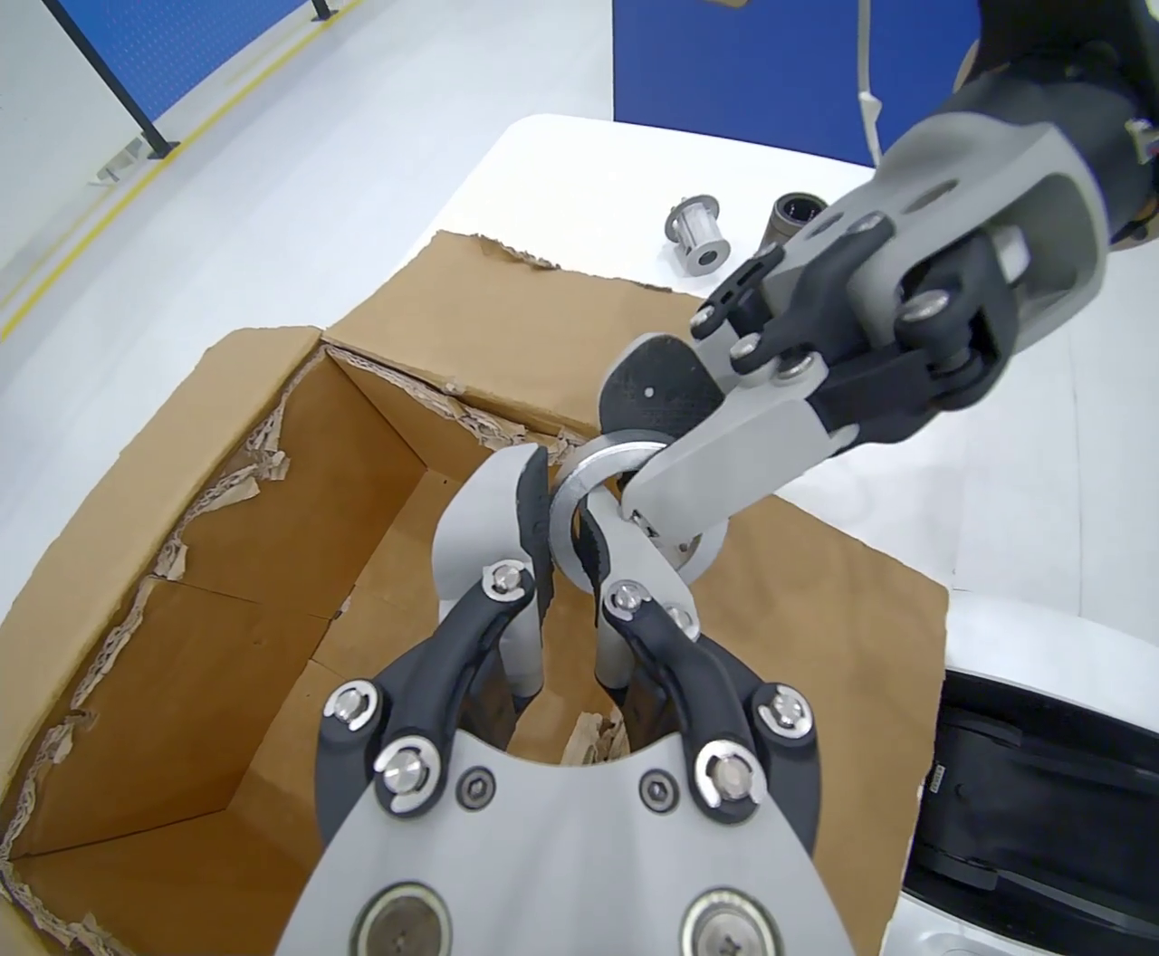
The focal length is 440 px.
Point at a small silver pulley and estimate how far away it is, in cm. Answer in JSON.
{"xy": [696, 233], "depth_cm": 41.8}
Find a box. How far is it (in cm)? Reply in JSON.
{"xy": [225, 560], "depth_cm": 23.3}
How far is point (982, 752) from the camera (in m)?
0.58
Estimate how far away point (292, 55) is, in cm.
236.2
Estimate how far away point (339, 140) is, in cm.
187.1
